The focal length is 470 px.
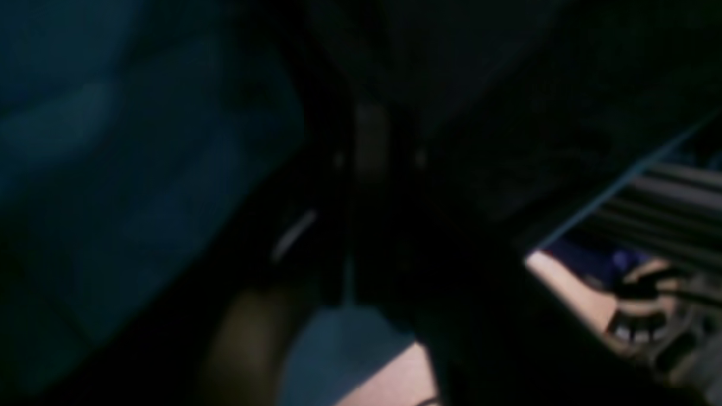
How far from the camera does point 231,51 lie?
0.555ft

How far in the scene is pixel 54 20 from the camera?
143 millimetres

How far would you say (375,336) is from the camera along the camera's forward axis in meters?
0.238

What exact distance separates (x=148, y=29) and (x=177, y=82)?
0.019 m

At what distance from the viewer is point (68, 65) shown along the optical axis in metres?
0.148

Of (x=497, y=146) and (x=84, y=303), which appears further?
(x=497, y=146)

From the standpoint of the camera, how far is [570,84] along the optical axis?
0.250m

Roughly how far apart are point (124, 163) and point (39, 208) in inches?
1.16

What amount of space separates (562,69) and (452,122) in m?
0.079

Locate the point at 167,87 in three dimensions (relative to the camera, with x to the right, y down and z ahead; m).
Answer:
(-0.067, -0.040, 0.163)

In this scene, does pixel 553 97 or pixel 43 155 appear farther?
pixel 553 97

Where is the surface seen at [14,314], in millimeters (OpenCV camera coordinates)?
(-117, 37, 161)

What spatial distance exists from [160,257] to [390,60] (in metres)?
0.118

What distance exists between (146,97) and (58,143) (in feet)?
0.102

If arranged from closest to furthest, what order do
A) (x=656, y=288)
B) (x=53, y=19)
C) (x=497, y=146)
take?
(x=53, y=19) → (x=497, y=146) → (x=656, y=288)

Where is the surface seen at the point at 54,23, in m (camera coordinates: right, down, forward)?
(-0.094, -0.055, 0.143)

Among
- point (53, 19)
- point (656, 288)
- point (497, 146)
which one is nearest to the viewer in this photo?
point (53, 19)

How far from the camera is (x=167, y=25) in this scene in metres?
0.157

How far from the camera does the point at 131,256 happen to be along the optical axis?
173 mm

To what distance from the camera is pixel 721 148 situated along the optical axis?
3.321 feet

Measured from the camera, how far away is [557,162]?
25.6 centimetres

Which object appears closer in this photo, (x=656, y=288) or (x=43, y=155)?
(x=43, y=155)

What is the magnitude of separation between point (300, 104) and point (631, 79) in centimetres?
20.4
